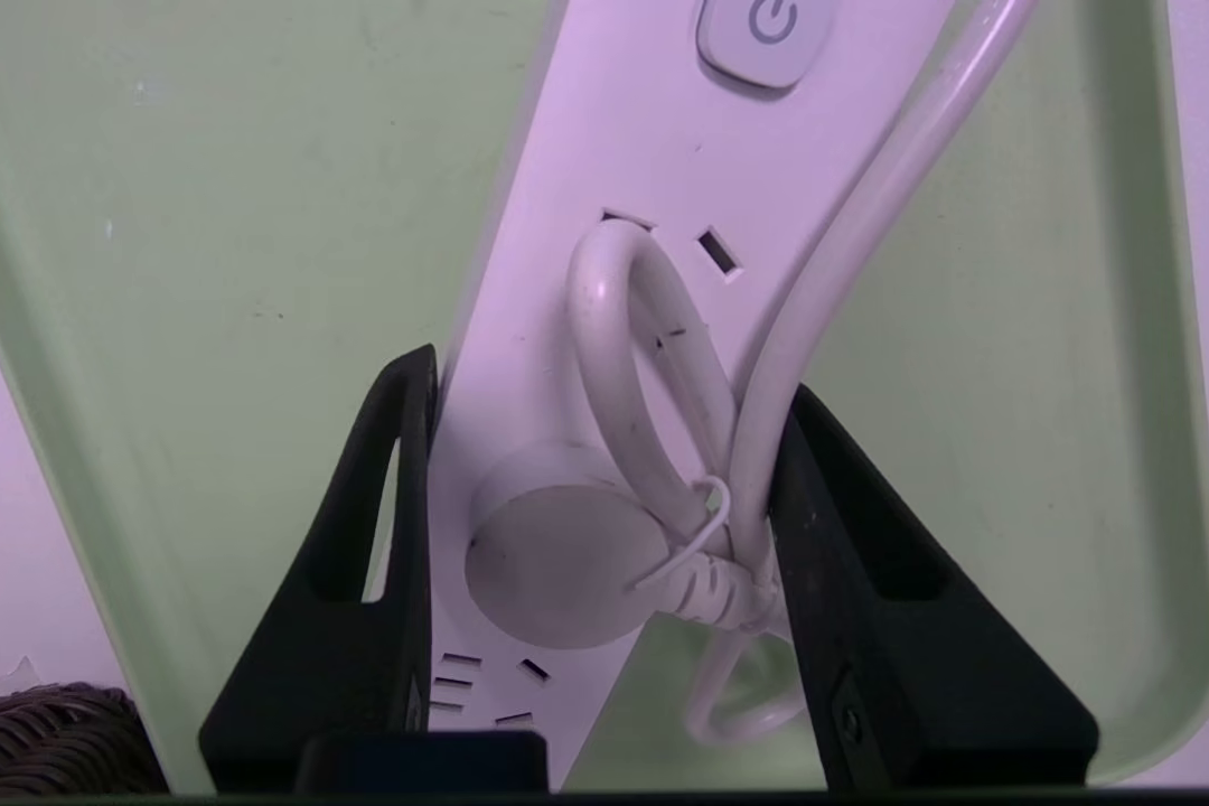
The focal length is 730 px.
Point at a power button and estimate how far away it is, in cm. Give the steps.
Location: (759, 35)
Edge pixels: (697, 44), (822, 44)
Span in pixels = 822 − 697 = 125 px
Actual span ≈ 1.7 cm
Distance from the camera = focal length × actual span / span in pixels = 730 × 1.7 / 125 = 9.9 cm
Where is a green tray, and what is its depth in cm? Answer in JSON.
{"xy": [212, 163], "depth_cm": 17.3}
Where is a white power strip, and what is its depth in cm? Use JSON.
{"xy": [680, 149], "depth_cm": 10.6}
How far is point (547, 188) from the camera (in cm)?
10.9
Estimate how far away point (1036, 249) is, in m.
0.154
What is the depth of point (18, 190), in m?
0.181
